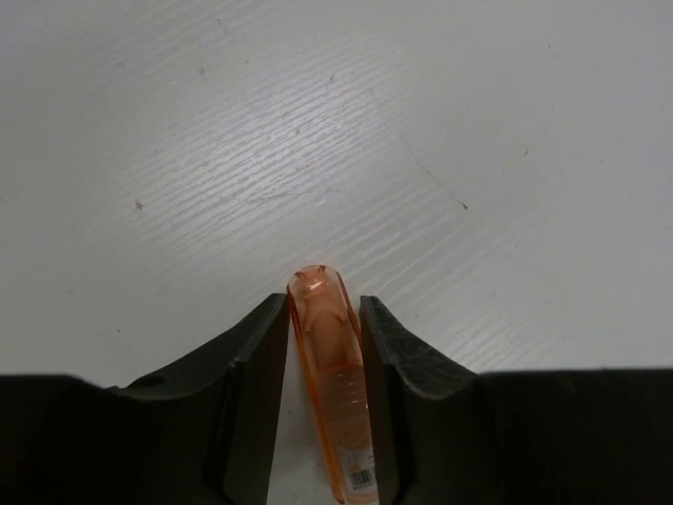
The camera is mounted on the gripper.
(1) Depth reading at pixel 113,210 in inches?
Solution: Approximately 5.6 in
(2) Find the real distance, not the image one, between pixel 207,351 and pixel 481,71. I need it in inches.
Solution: Approximately 5.9 in
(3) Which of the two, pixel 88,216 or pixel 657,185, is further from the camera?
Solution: Pixel 657,185
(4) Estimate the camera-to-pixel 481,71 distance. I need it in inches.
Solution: Approximately 6.5 in
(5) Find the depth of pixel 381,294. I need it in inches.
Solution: Approximately 6.1 in
